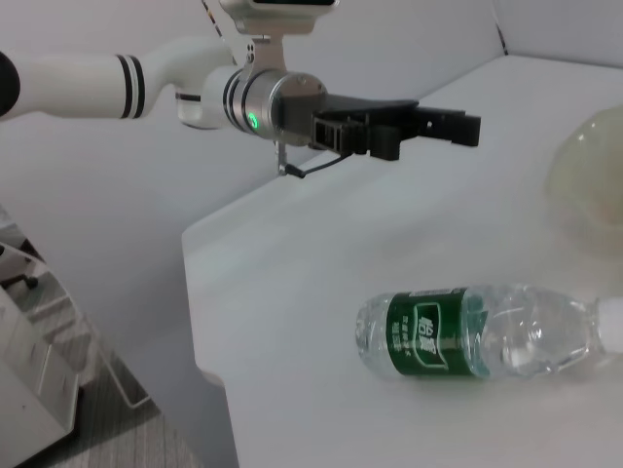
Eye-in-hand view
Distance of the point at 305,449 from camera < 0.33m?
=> No
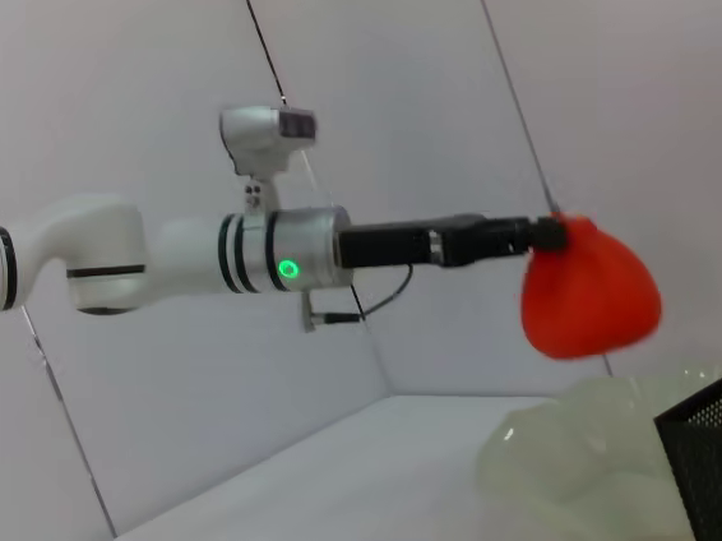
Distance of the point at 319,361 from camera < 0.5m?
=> No
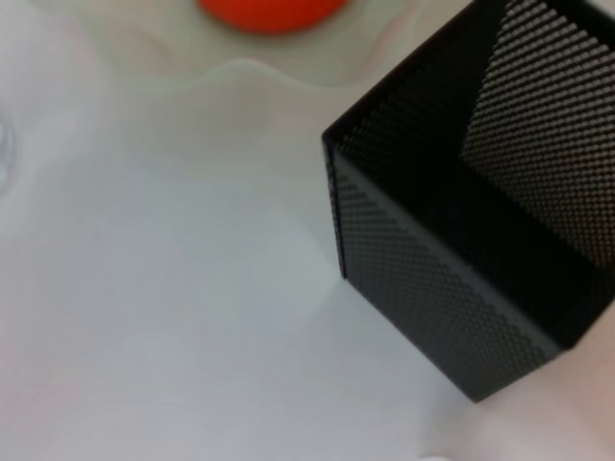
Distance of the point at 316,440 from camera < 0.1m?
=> No
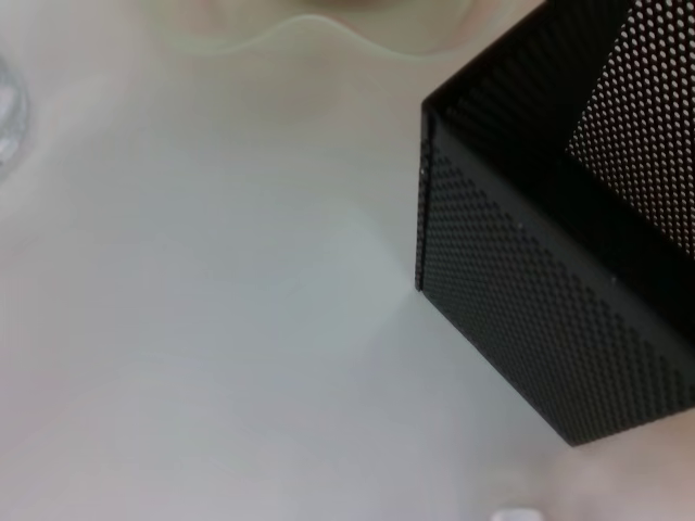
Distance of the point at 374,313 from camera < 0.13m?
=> No
